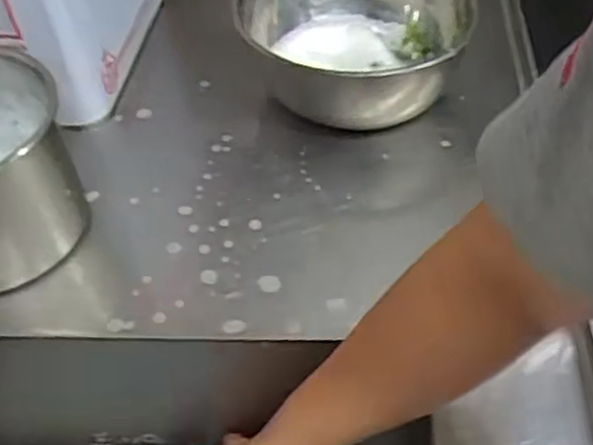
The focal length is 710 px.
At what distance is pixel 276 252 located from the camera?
21.21 inches

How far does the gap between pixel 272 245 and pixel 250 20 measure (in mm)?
257

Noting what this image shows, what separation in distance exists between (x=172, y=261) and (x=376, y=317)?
0.669 feet

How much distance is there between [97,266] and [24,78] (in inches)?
5.91

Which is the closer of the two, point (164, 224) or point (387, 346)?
point (387, 346)

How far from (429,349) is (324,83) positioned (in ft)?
0.926

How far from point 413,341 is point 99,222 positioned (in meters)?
0.309

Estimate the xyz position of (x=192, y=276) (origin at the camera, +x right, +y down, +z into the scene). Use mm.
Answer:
(-73, 40, 531)

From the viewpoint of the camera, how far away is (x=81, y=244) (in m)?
0.565

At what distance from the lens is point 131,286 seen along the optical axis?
1.742ft

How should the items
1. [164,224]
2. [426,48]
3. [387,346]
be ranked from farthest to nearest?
1. [426,48]
2. [164,224]
3. [387,346]

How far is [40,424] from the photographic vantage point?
598 millimetres

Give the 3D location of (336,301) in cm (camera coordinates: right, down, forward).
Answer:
(3.0, 5.7, 50.6)

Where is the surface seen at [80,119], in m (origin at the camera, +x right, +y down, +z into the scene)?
(-0.184, -0.089, 0.657)

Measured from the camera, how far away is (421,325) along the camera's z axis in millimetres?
366

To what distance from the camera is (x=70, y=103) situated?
0.642 metres

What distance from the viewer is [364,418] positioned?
406mm

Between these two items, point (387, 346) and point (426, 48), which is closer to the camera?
point (387, 346)

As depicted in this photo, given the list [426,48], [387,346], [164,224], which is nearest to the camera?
[387,346]

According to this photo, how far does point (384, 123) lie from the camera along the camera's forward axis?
0.623 metres

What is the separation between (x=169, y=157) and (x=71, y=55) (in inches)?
4.51

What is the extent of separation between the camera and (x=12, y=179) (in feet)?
1.664
